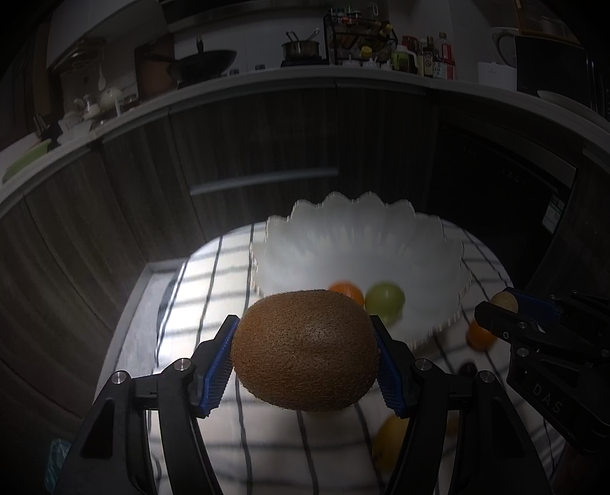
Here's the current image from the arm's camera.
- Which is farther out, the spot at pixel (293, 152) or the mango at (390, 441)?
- The spot at pixel (293, 152).
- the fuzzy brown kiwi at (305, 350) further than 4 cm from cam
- Yes.
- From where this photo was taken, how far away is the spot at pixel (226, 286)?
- 34.3 cm.
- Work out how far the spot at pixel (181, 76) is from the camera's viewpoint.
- 67.8 cm.
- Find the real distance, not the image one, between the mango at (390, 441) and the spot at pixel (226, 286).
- 29.9 cm.
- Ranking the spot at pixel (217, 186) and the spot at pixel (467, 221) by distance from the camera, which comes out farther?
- The spot at pixel (217, 186).
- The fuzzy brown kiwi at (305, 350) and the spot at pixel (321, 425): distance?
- 17.6 cm.
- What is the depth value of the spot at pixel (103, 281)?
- 68.9 cm.
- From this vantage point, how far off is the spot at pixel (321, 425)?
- 18.8 cm.
